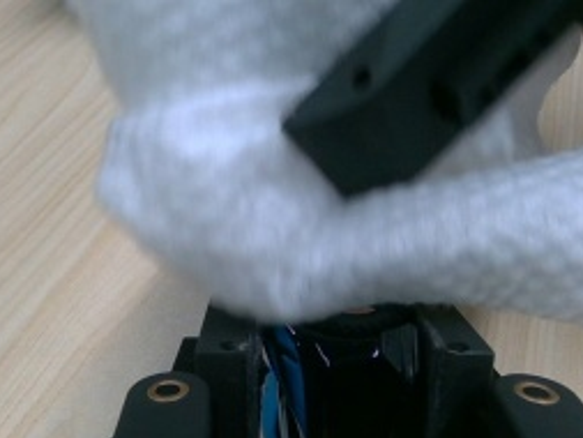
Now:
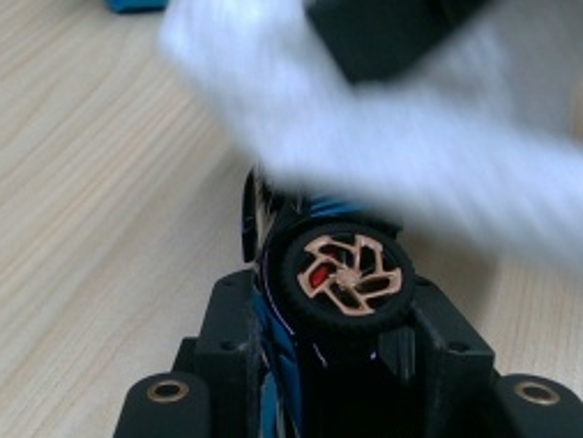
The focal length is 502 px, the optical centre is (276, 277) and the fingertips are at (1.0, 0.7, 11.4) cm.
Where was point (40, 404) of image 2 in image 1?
[19, 403]
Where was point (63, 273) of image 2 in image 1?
[30, 284]
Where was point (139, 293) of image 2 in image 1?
[105, 306]
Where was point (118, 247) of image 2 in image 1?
[84, 260]
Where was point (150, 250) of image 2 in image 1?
[116, 262]
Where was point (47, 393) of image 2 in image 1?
[25, 392]
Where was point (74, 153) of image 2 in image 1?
[42, 163]
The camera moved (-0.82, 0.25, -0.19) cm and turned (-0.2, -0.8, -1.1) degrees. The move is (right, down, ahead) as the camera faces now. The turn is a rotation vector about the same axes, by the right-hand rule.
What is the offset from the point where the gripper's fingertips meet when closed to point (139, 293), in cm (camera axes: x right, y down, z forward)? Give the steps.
Match in image 1: (105, 306)
Lens distortion: small
With the camera's turn undone = (105, 306) rotated by (0.2, 0.8, 1.1) degrees = (112, 301)
Disparity in x = 112 − 139 = -27 px
Pixels from centre = 112 − 276 = -164 px
Depth = (focal length × move right − pixels from centre × move ahead) ÷ disparity = (502 × (-0.82) − (-164) × (-0.19)) ÷ (-27) = (-411.64 − 31.16) ÷ (-27) = -442.8 ÷ (-27) = 16.4 cm
Right of the camera = (x − centre x) × depth ÷ focal length = (139 − 276) × 16.4 ÷ 502 = -4.5 cm
Down from the camera = (y − centre y) × depth ÷ focal length = (293 − 277) × 16.4 ÷ 502 = 0.5 cm
Offset = (right, down, depth) − fingertips = (-4.5, 0.5, 16.4) − (1.0, 0.7, 11.4) = (-5.5, -0.2, 5.0) cm
If I closed now, would that point be between the fingertips? no
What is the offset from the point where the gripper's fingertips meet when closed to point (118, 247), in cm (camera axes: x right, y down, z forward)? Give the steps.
Match in image 1: (84, 260)
Lens distortion: small
With the camera's turn undone = (84, 260) rotated by (0.2, 0.8, 1.1) degrees = (92, 255)
Disparity in x = 92 − 118 = -26 px
Pixels from centre = 92 − 276 = -184 px
Depth = (focal length × move right − pixels from centre × move ahead) ÷ disparity = (502 × (-0.82) − (-184) × (-0.19)) ÷ (-26) = (-411.64 − 34.96) ÷ (-26) = -446.6 ÷ (-26) = 17.2 cm
Right of the camera = (x − centre x) × depth ÷ focal length = (118 − 276) × 17.2 ÷ 502 = -5.4 cm
Down from the camera = (y − centre y) × depth ÷ focal length = (247 − 277) × 17.2 ÷ 502 = -1.0 cm
Offset = (right, down, depth) − fingertips = (-5.4, -1.0, 17.2) − (1.0, 0.7, 11.4) = (-6.4, -1.7, 5.8) cm
If I closed now, would that point be between the fingertips? no
